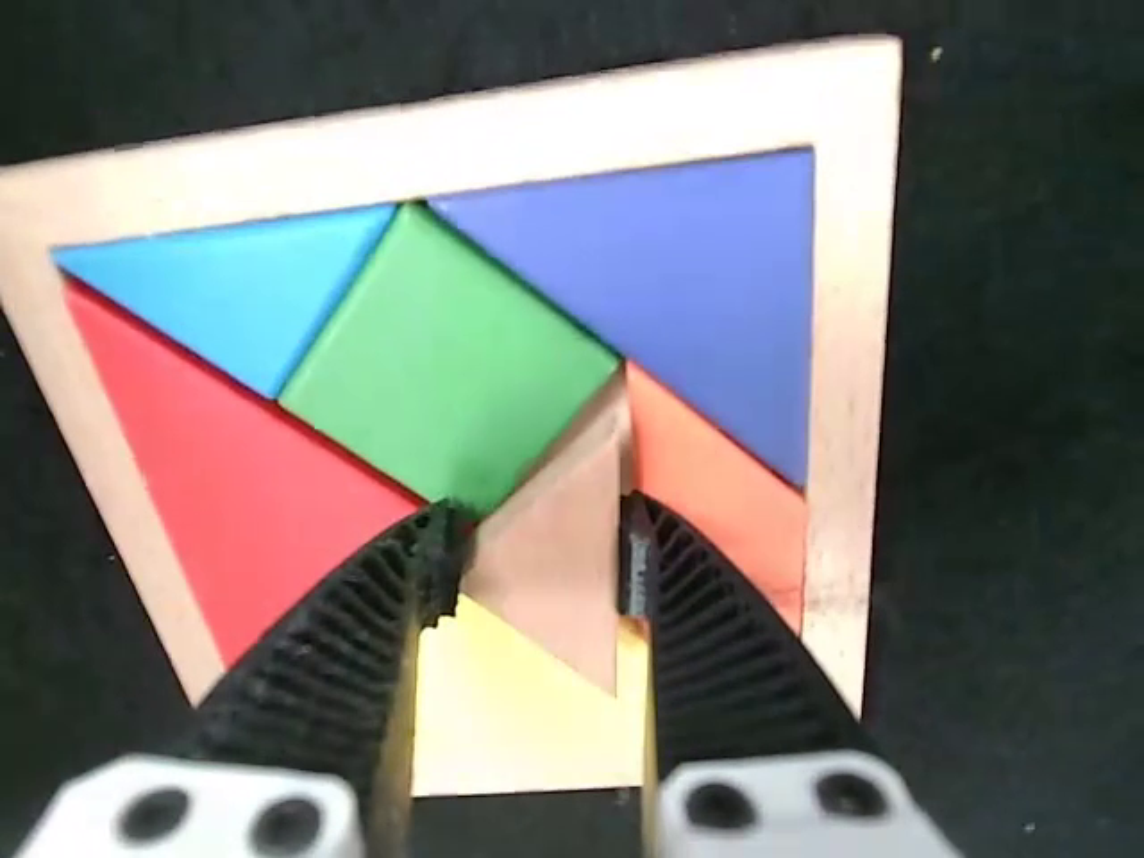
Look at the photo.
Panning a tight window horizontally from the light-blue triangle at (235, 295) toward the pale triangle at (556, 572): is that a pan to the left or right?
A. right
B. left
A. right

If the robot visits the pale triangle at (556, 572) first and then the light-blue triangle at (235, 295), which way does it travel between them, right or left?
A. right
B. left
B. left

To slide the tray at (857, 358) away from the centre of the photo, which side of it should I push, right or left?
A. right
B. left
B. left

